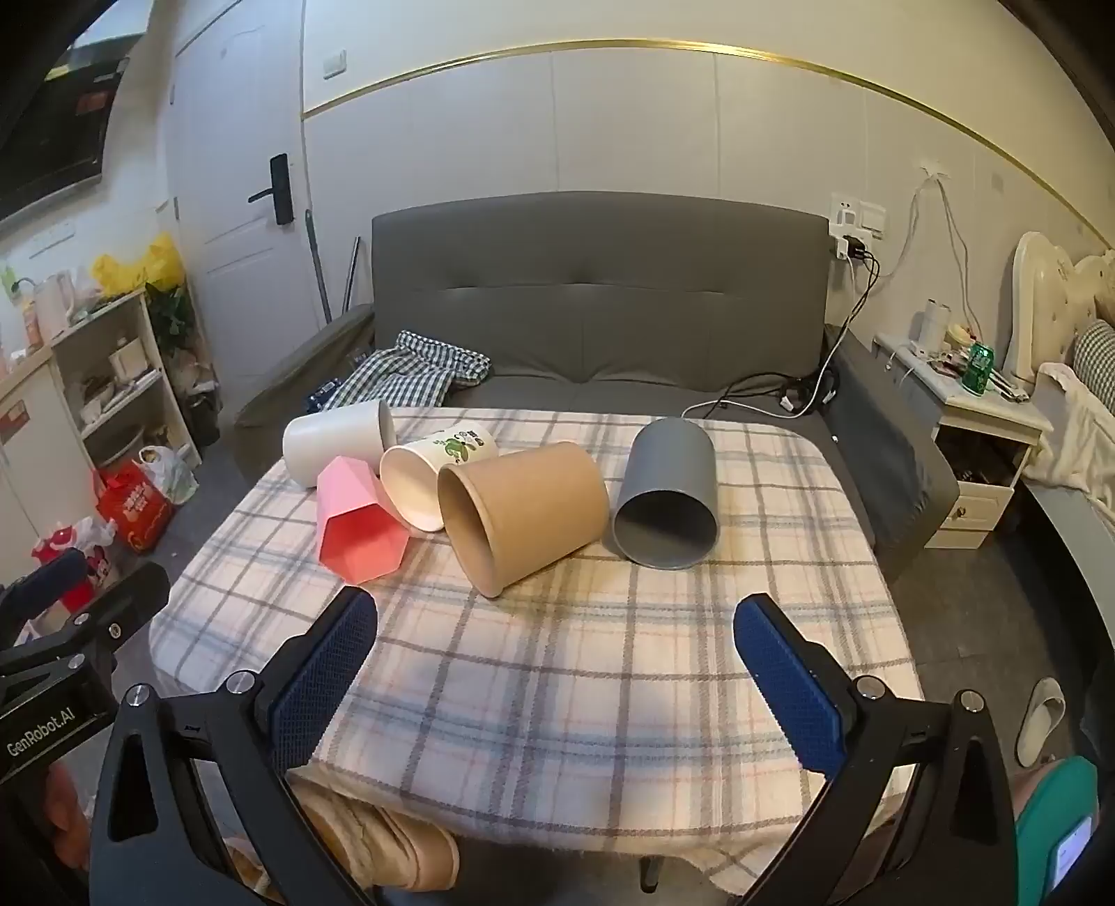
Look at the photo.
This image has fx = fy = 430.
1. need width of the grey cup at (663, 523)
6.4cm
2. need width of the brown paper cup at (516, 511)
7.2cm
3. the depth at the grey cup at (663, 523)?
32.1cm
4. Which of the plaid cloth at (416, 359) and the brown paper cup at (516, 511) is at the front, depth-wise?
The brown paper cup
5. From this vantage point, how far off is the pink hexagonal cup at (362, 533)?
30.2cm
